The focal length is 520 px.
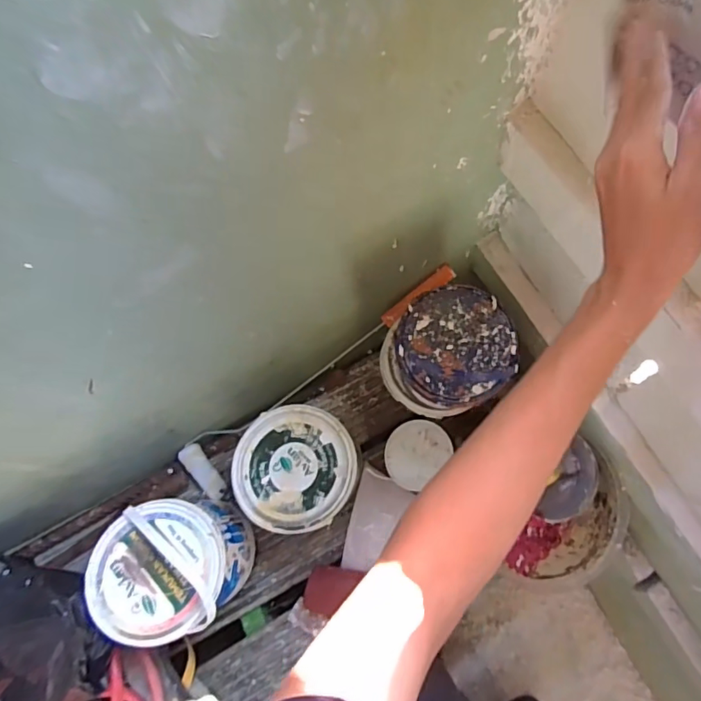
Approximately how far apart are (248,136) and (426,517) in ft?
1.088

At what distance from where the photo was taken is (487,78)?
48.2cm

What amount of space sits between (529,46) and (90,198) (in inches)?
16.39

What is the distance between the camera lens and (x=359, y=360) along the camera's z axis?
103.9cm

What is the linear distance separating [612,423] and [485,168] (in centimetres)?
39.9

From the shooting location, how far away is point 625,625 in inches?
49.09

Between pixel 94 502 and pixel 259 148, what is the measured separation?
782mm

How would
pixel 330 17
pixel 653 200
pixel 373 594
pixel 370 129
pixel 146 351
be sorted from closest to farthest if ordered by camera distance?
pixel 653 200 → pixel 373 594 → pixel 330 17 → pixel 370 129 → pixel 146 351

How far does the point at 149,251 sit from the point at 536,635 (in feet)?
4.334

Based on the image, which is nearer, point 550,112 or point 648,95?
point 648,95

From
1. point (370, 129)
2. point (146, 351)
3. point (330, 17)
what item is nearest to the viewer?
point (330, 17)

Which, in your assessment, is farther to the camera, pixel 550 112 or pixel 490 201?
pixel 490 201

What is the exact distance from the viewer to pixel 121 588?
0.782 metres

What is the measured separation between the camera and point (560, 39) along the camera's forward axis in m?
0.456

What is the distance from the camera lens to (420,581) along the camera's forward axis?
32.8 cm

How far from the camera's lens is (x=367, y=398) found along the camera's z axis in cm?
100.2

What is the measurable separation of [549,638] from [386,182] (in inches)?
49.94

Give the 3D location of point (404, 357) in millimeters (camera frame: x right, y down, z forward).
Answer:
(72, 5, 634)

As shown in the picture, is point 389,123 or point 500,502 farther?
point 389,123

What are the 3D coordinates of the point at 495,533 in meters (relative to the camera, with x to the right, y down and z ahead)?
(0.099, 0.119, 0.342)

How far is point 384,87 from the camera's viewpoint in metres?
0.447

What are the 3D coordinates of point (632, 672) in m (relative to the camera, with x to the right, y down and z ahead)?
(0.706, 0.787, 1.256)

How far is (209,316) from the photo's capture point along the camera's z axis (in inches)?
25.98
